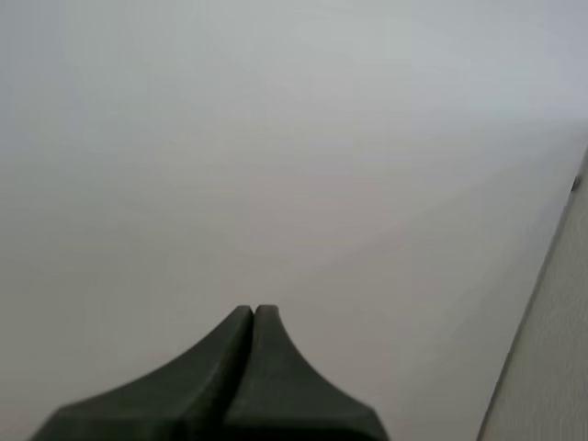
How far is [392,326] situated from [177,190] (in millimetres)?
315

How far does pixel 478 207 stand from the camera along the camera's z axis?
1.488ft

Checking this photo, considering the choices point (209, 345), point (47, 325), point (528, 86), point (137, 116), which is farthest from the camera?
point (528, 86)

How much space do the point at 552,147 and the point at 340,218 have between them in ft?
0.977

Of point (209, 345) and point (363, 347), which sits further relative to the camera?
point (363, 347)

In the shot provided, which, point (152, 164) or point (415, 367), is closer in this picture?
point (152, 164)

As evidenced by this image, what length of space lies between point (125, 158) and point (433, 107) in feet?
1.142

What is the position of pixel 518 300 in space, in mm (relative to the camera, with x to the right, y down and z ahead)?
(311, 107, 493)

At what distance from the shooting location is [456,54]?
0.407 metres

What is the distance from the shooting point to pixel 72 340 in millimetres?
409

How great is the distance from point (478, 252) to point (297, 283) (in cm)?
24.3

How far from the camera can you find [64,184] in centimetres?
37.1

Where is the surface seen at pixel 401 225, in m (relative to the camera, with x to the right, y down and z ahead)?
(0.129, 0.002, 0.435)

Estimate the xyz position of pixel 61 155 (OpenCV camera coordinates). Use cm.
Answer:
(-24.3, -7.1, 36.4)

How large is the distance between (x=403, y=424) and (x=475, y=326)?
17.1 cm

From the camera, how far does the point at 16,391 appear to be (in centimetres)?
41.3

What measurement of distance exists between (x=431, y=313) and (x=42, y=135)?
494 millimetres

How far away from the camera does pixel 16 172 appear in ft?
1.187

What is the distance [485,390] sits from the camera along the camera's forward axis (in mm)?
508

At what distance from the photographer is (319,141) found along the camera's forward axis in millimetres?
398

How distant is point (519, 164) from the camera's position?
454 millimetres

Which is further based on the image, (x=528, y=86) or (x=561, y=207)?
(x=561, y=207)

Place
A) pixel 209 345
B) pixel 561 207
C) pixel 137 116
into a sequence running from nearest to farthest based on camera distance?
pixel 209 345
pixel 137 116
pixel 561 207
